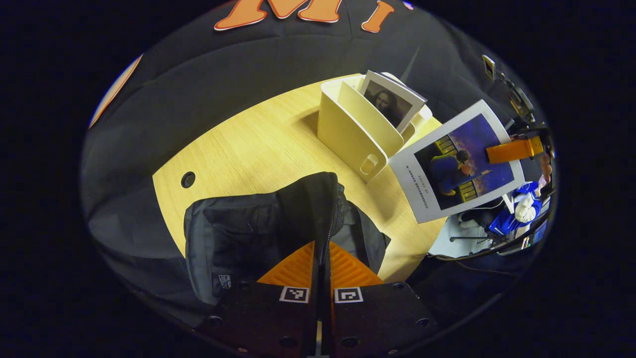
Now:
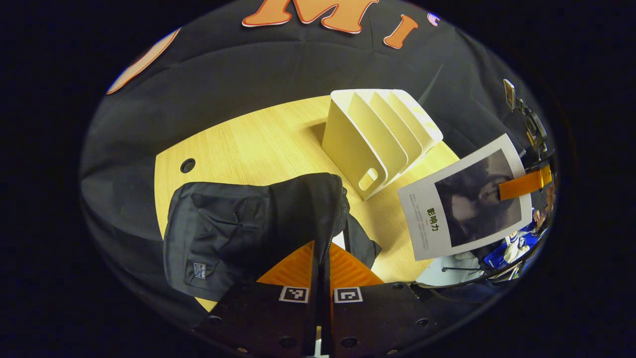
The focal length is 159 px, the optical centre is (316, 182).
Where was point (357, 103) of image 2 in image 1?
[345, 91]
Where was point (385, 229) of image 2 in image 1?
[392, 209]
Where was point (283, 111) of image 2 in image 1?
[271, 107]
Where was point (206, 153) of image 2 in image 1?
[204, 164]
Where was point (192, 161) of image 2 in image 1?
[191, 174]
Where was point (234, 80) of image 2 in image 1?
[216, 85]
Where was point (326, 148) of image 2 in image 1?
[322, 138]
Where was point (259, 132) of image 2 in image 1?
[252, 131]
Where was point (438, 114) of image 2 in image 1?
[423, 89]
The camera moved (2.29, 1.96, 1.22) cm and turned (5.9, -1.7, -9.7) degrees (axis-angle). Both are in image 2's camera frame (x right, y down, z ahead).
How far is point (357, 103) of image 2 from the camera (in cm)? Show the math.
Same point in image 1: (345, 91)
Lens distortion: too large to triangulate
Depth: about 36.4 cm
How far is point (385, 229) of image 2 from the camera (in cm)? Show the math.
Same point in image 1: (392, 209)
Lens distortion: too large to triangulate
Depth: about 36.9 cm
